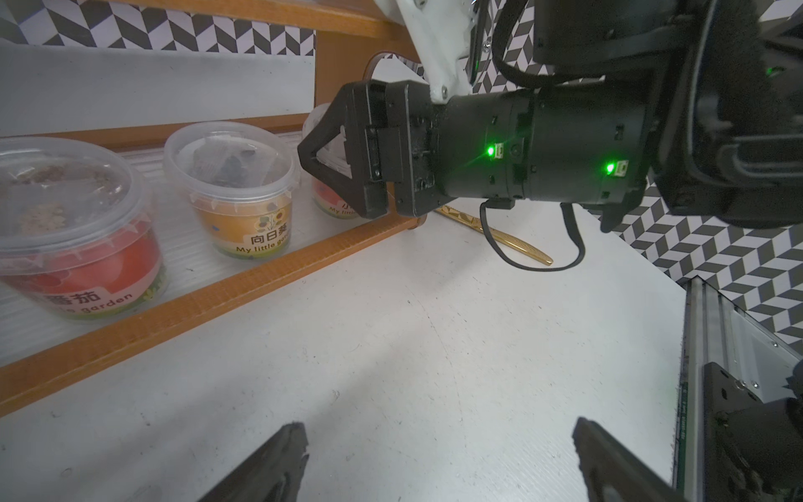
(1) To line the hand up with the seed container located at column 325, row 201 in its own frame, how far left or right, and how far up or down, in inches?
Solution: 3.8 inches left, 0.9 inches up
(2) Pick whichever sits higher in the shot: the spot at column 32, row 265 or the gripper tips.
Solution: the spot at column 32, row 265
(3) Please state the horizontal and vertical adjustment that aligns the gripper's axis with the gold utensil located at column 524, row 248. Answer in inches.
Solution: 5.0 inches right, 2.1 inches down
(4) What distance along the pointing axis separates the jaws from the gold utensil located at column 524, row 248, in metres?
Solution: 0.277 metres
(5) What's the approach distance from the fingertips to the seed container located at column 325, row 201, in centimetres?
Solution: 20.2 centimetres
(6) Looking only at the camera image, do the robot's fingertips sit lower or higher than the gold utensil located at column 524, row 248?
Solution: lower
